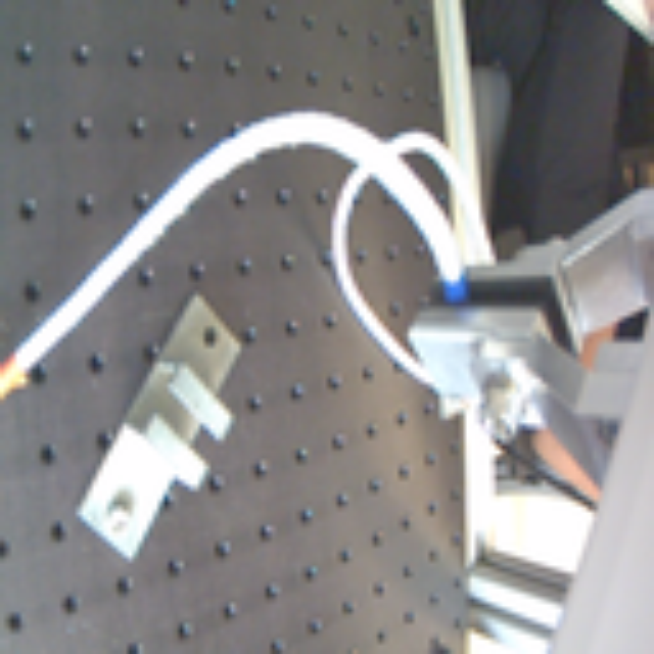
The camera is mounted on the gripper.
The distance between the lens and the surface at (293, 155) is 263 mm.
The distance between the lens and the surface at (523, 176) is 752 mm.
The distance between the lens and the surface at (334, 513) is 280 mm.
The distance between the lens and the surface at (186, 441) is 224 mm.
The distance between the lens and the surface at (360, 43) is 292 mm.
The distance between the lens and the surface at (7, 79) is 180 mm.
